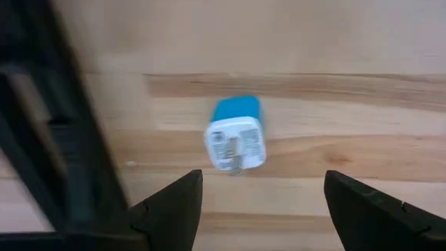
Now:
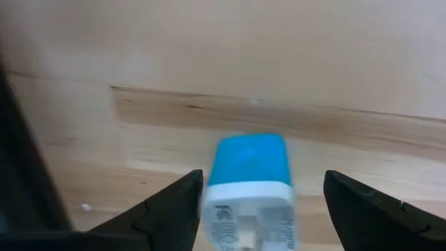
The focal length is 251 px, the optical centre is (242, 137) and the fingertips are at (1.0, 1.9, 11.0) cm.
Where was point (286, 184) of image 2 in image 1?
[255, 118]
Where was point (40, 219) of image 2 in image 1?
[108, 176]
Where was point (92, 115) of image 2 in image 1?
[133, 95]
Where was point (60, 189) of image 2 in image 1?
[113, 152]
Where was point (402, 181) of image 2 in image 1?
[339, 121]
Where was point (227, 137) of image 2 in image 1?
[220, 100]
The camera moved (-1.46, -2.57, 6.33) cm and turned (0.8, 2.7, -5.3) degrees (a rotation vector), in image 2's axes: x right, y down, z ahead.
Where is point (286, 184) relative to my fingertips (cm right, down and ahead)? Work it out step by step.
In image 1: (255, 118)
Lens distortion: small
With the camera's turn undone = (255, 118) rotated by (-0.8, -2.7, 5.3) degrees = (245, 122)
Disparity in y = 122 - 184 = -62 px
Pixels from centre = 122 - 137 = -15 px
Depth = (focal length * move down - pixels from centre * move ahead) / disparity = (251 * (-2.57) - (-15) * 6.33) / (-62) = (-645.07 - (-94.95)) / (-62) = -550.12 / (-62) = 8.9 cm
Right of the camera = (x - centre x) * depth / focal length = (286 - 242) * 8.9 / 251 = 1.6 cm
Down from the camera = (y - centre y) * depth / focal length = (184 - 137) * 8.9 / 251 = 1.7 cm
Offset = (right, down, depth) - fingertips = (1.6, 1.7, 8.9) - (1.0, 1.9, 11.0) = (0.6, -0.2, -2.1) cm
Between the fingers? yes
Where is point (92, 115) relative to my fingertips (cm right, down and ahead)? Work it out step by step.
In image 1: (133, 95)
Lens distortion: small
With the camera's turn undone = (133, 95) rotated by (-0.8, -2.7, 5.3) degrees = (123, 87)
Disparity in x = 123 - 92 = 31 px
Pixels from centre = 123 - 242 = -119 px
Depth = (focal length * move right - pixels from centre * move ahead) / disparity = (251 * (-1.46) - (-119) * 6.33) / 31 = (-366.46 - (-753.27)) / 31 = 386.81 / 31 = 12.5 cm
Right of the camera = (x - centre x) * depth / focal length = (92 - 242) * 12.5 / 251 = -7.5 cm
Down from the camera = (y - centre y) * depth / focal length = (115 - 137) * 12.5 / 251 = -1.1 cm
Offset = (right, down, depth) - fingertips = (-7.5, -1.1, 12.5) - (1.0, 1.9, 11.0) = (-8.5, -3.0, 1.5) cm
Between the fingers? no
